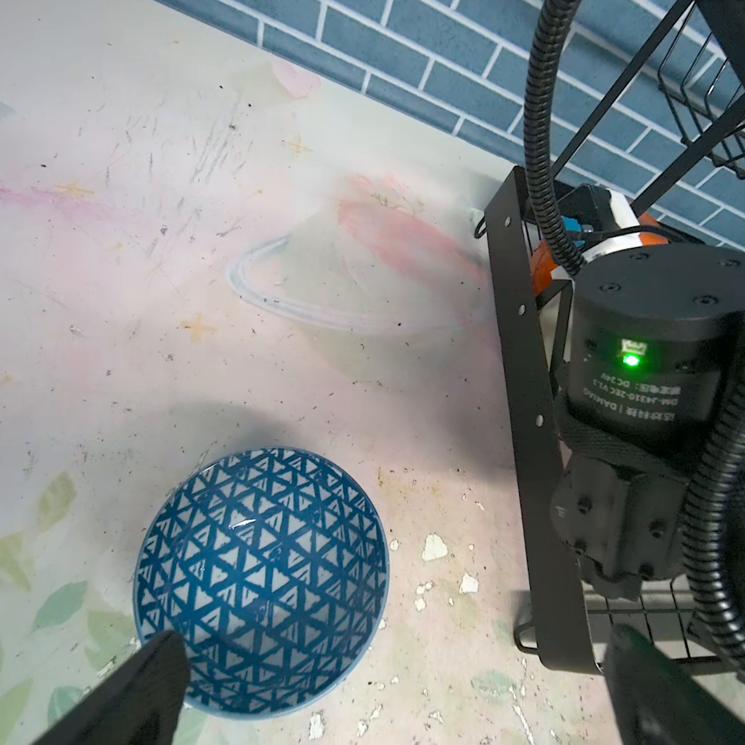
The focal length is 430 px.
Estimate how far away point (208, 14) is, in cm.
46.3
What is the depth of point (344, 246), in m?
0.391
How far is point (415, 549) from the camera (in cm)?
31.0
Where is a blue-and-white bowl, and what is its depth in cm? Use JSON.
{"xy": [261, 566], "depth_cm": 24.9}
